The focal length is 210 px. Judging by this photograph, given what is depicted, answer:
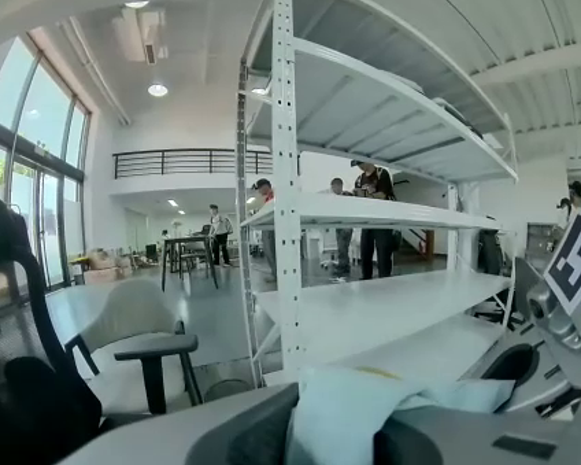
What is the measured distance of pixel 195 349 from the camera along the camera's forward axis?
17.96 inches

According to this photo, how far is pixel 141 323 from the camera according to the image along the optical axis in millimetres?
772

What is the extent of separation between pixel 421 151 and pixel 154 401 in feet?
5.477

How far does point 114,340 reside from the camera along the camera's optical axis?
67.6cm

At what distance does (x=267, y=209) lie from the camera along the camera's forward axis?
0.494 meters

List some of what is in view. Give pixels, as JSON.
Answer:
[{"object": "garment", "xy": [335, 438]}]

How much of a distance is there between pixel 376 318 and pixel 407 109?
0.795 metres

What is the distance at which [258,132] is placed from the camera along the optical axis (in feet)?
3.093

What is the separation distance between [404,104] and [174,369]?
4.421 feet

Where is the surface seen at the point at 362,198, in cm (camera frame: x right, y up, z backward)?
(16.8, 8.4, -47.5)

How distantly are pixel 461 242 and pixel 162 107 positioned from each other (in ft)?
22.179

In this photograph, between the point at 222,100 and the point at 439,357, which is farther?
the point at 222,100

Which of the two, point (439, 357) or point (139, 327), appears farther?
point (439, 357)

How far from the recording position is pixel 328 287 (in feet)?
3.492

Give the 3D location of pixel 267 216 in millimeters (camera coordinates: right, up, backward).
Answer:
(-60, 45, -557)

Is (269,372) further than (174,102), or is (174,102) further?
(174,102)

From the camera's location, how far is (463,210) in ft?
5.295

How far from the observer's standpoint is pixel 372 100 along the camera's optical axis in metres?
0.675
